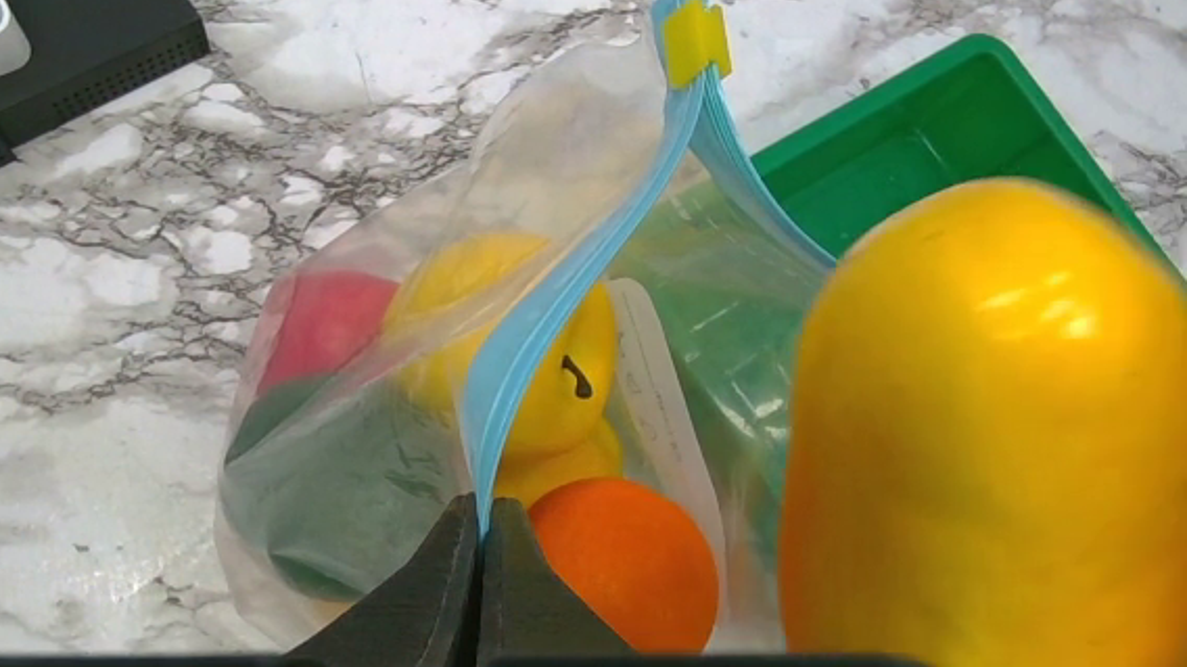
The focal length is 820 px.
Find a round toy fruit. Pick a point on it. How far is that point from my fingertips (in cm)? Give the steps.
Where the fingertips would meet: pixel (487, 515), depth ≈ 14.9 cm
Round toy fruit: pixel (617, 542), depth ≈ 25.9 cm
Forward = object depth - fingertip depth = 25.9 - 14.9 = 11.0 cm
Right of the fingertips ≈ 3.6 cm
Down from the fingertips ≈ 2.3 cm
Straight-line distance = √(forward² + right² + down²) = √(11.0² + 3.6² + 2.3²) = 11.8 cm
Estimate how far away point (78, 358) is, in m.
0.345
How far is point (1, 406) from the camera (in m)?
0.335
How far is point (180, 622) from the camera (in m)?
0.328
